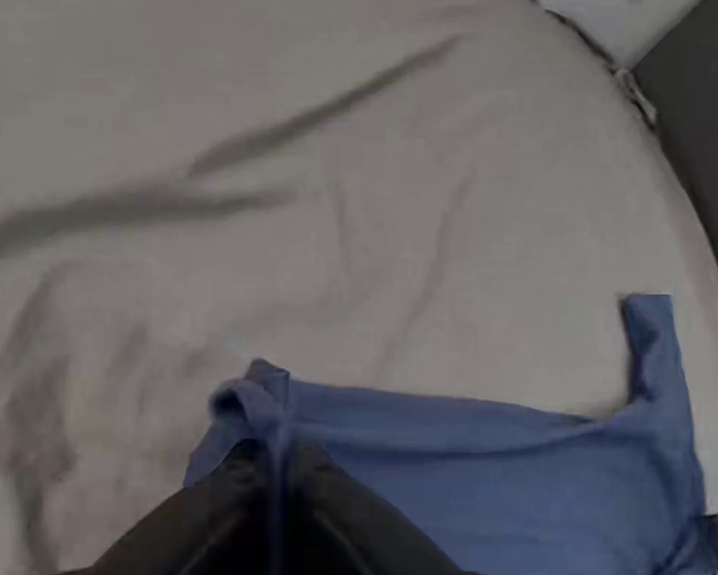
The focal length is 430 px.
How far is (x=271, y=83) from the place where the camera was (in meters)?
0.26

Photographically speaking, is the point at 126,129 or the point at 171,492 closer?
the point at 171,492

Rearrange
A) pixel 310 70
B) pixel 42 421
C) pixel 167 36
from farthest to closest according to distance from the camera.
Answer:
1. pixel 310 70
2. pixel 167 36
3. pixel 42 421

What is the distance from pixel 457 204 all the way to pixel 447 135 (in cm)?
7.4

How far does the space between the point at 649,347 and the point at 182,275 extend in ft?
1.46

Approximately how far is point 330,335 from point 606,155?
1.954ft

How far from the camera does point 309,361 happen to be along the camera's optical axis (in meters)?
0.20

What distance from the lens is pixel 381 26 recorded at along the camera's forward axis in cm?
37.2

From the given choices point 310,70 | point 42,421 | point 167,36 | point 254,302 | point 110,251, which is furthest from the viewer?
point 310,70

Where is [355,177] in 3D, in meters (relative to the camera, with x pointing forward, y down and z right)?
(0.262, -0.069, -0.001)

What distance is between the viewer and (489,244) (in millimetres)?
311

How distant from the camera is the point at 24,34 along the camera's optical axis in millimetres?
171

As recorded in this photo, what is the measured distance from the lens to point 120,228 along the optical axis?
0.555ft

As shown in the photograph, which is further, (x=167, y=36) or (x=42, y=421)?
(x=167, y=36)

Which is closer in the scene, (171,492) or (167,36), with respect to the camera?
(171,492)

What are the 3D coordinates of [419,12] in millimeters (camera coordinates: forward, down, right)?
(440, -324, 85)

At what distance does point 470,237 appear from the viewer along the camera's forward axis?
0.30m

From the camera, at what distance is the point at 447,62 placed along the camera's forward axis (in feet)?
1.34

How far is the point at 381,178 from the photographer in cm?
27.4

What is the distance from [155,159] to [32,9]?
0.522ft

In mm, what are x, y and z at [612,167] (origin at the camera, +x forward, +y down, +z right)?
(576, -174, 399)

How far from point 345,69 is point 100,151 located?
205 millimetres

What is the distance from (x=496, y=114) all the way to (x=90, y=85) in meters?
0.38
